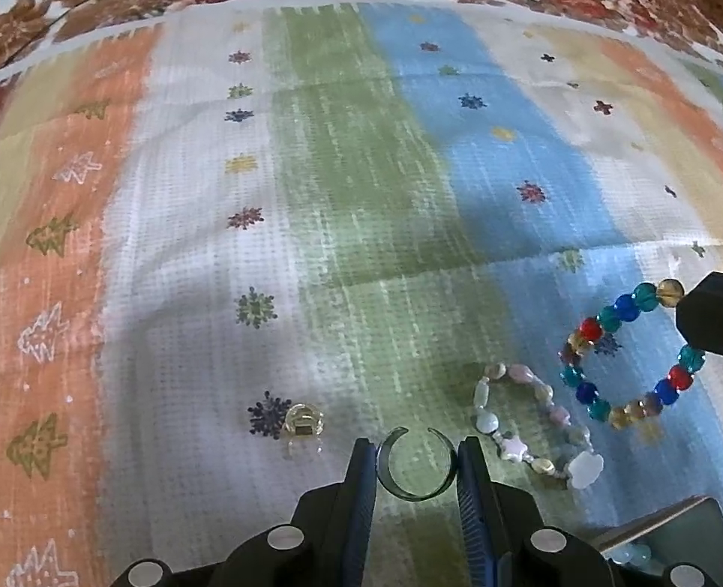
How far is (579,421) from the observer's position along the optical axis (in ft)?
0.70

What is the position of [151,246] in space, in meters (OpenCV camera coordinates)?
(-0.126, -0.030, 0.254)

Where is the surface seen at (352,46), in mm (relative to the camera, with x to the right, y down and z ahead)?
(-14, -245, 410)

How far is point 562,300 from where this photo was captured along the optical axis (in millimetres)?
256

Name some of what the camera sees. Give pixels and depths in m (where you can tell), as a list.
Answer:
- small yellow ring [304, 421]
- clear green ring [415, 468]
- pale shell-and-star bracelet [532, 440]
- tray [719, 549]: 0.118 m
- multicoloured bead bracelet [629, 357]

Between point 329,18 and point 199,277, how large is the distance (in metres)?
0.36

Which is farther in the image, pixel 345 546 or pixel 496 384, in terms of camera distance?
pixel 496 384

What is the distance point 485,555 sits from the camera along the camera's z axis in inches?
2.80

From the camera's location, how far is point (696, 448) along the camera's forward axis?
0.20 m

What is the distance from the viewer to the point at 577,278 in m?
0.27

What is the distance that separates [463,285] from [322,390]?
0.328 feet

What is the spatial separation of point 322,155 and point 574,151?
0.657 ft

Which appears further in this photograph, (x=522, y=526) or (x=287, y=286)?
(x=287, y=286)

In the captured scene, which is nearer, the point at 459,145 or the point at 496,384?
the point at 496,384

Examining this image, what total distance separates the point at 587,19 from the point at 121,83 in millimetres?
651

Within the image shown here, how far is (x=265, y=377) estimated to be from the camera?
0.716 ft

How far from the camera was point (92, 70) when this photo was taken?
37.8 cm

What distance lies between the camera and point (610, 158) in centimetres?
33.8
